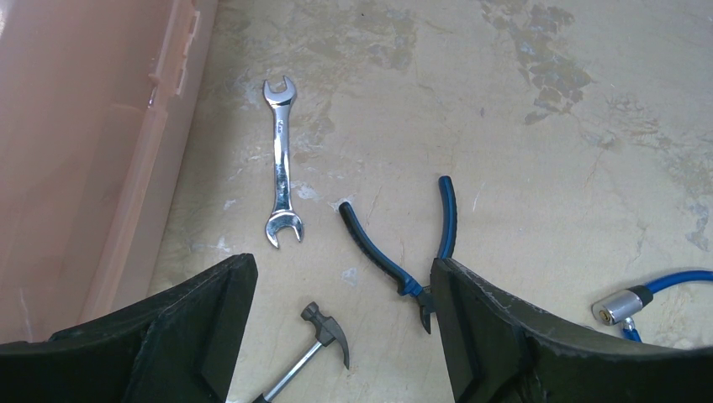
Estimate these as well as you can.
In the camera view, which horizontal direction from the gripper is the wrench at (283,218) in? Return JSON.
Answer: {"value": "left"}
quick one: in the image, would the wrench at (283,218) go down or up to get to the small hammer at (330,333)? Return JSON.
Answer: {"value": "down"}
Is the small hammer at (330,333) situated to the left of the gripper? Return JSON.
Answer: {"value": true}
